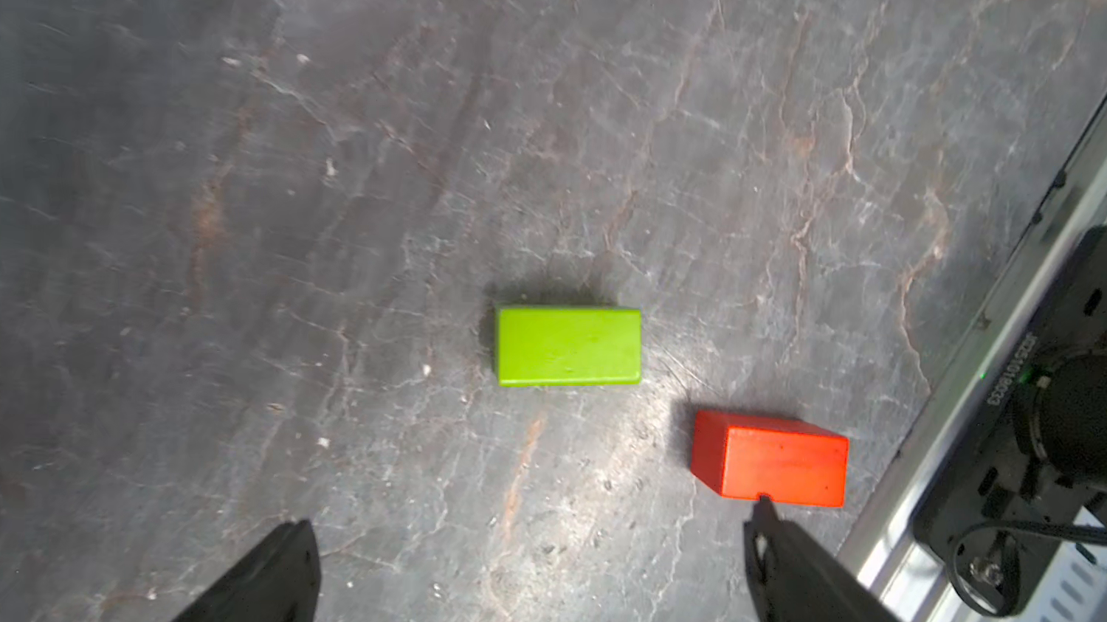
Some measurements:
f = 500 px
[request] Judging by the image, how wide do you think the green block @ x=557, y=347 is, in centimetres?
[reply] Approximately 2.9 cm
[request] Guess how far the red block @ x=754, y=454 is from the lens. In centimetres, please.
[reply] Approximately 21.4 cm
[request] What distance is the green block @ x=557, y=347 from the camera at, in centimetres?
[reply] Approximately 20.2 cm
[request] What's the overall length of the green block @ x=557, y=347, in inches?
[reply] Approximately 2.4 in
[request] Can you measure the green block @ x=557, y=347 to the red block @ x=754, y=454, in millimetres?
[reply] Approximately 97 mm
